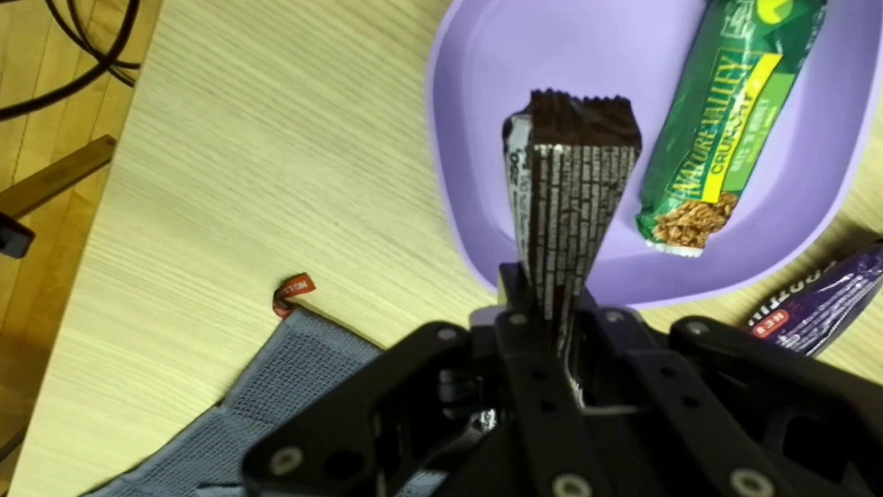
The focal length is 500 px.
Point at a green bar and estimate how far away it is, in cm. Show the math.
Location: (730, 132)
Edges: (676, 93), (768, 137)
Size in pixels = √((768 − 676)² + (137 − 93)²) = 102 px
Actual size ≈ 4.3 cm
Depth = focal length × actual size / size in pixels = 500 × 4.3 / 102 = 21.1 cm
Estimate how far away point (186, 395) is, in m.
0.369
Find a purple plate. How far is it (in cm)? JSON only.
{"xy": [524, 55], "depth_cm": 23.2}
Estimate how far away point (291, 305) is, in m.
0.313
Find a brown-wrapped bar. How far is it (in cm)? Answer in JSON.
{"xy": [575, 199], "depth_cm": 12.5}
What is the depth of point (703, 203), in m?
0.234
